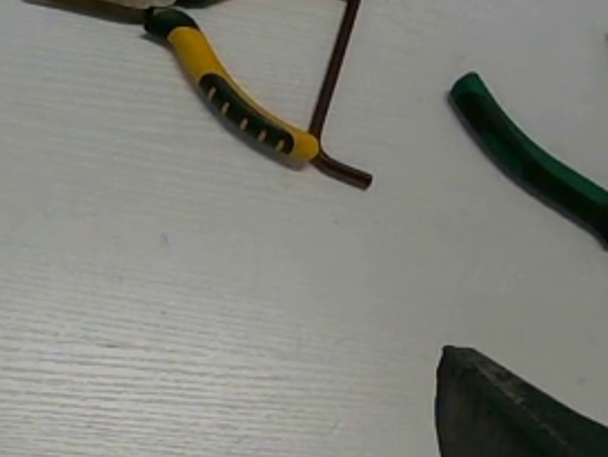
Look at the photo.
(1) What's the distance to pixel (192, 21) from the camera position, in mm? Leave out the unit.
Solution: 404
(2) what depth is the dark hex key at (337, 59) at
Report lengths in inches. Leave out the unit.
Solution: 17.0
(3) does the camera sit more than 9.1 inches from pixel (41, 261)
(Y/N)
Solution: Y
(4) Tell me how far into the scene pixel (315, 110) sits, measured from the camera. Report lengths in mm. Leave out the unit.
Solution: 417
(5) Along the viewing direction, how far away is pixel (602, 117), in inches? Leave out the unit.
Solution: 18.6
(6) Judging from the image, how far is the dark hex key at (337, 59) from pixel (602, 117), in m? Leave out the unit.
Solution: 0.147
